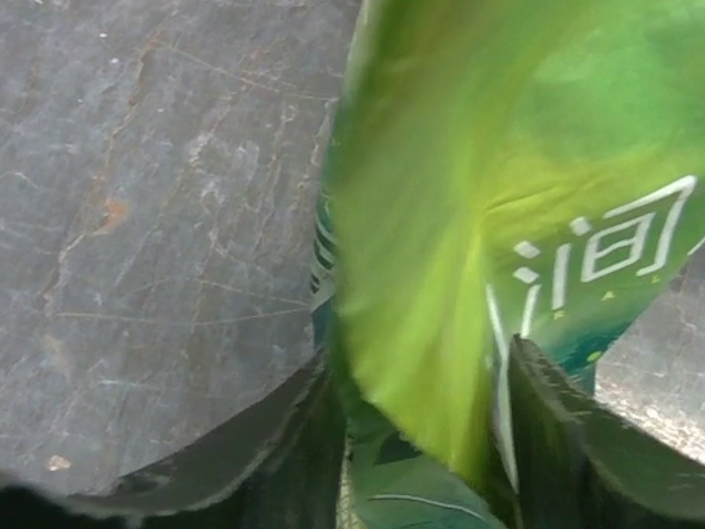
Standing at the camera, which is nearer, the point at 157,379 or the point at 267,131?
the point at 157,379

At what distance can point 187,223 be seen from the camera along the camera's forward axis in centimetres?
36.2

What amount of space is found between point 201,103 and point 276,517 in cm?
34.4

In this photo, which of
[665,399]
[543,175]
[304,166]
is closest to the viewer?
[543,175]

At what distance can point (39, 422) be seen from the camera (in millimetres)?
326

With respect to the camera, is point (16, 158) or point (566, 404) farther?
point (16, 158)

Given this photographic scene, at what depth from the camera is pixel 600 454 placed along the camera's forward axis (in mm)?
81

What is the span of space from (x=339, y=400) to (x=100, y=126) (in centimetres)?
31.6

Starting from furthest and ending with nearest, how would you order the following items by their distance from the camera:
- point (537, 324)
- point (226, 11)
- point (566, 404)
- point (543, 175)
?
point (226, 11) → point (537, 324) → point (543, 175) → point (566, 404)

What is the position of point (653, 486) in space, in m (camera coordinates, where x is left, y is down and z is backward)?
(-0.033, 0.024, -0.068)

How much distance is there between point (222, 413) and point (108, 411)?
5.3 cm

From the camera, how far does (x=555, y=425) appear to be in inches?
3.65

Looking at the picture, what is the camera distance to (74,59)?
40.5 cm

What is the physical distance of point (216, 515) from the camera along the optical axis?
0.204 ft

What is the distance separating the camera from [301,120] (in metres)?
0.383

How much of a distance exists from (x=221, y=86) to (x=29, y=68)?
0.357ft

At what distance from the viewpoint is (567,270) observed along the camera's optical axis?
0.467 feet

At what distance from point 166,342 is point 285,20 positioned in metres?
0.206

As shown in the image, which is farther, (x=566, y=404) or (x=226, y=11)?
(x=226, y=11)

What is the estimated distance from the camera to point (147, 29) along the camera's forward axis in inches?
16.18

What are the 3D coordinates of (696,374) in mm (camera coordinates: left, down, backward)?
(-175, 56, -316)

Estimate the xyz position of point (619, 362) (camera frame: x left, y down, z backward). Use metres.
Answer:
(-0.136, 0.050, -0.321)

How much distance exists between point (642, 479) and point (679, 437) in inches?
10.78
